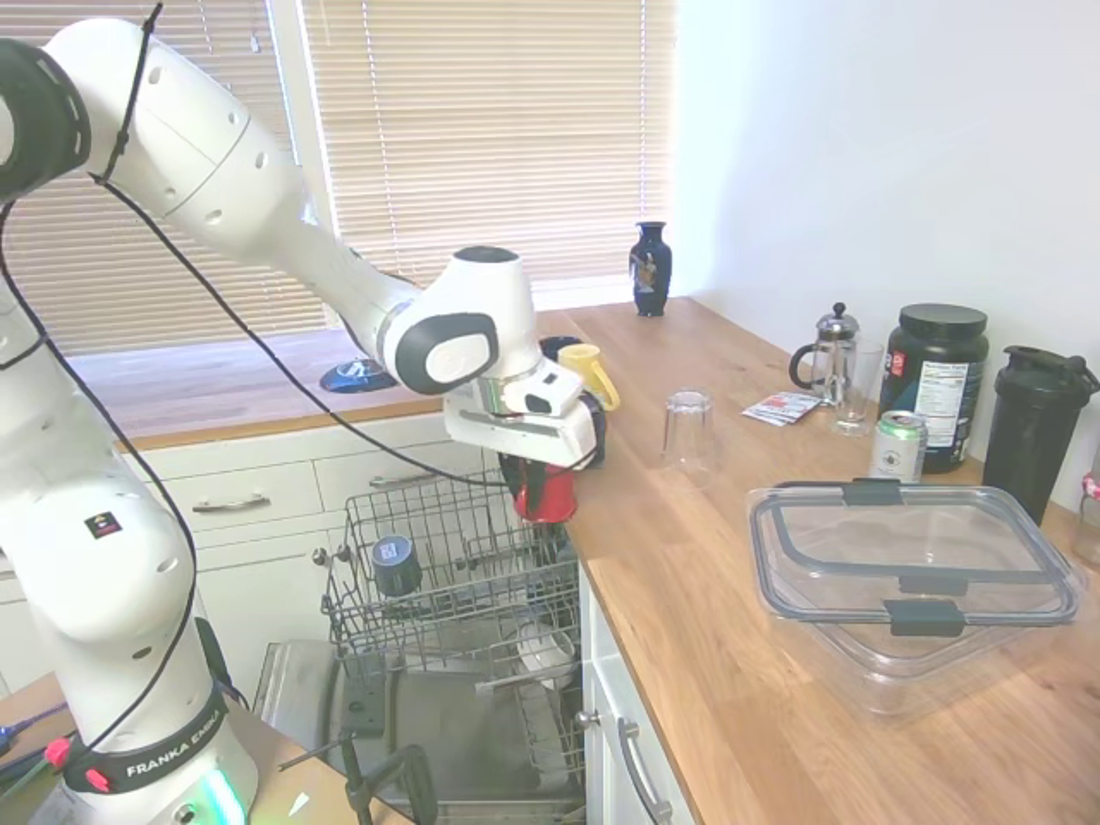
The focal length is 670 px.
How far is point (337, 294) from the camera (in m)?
0.707
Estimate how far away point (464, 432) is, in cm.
84.4
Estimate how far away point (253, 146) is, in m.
0.502
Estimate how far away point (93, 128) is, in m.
0.447
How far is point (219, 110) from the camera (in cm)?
49.1
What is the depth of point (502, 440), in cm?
81.8
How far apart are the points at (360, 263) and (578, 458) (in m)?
0.320
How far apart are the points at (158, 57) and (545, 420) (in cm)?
46.7
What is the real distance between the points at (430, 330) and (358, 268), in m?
0.128
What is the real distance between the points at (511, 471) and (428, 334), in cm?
26.0
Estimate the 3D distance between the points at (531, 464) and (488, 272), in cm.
26.0
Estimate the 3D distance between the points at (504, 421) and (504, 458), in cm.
6.1
